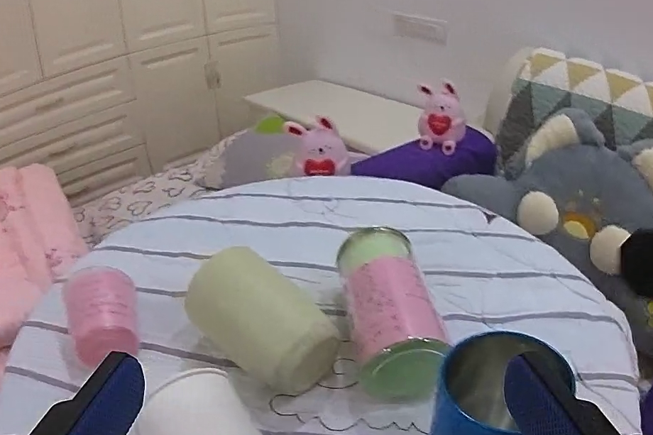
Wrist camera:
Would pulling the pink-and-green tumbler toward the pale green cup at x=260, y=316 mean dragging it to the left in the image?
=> yes
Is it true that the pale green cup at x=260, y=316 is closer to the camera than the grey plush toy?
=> yes
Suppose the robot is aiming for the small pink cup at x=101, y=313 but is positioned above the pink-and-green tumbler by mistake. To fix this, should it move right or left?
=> left
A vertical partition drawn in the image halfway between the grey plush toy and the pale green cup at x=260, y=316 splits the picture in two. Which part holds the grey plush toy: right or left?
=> right
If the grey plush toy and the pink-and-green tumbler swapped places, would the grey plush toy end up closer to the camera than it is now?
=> yes
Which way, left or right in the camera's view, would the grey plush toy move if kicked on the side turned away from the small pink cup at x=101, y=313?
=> left
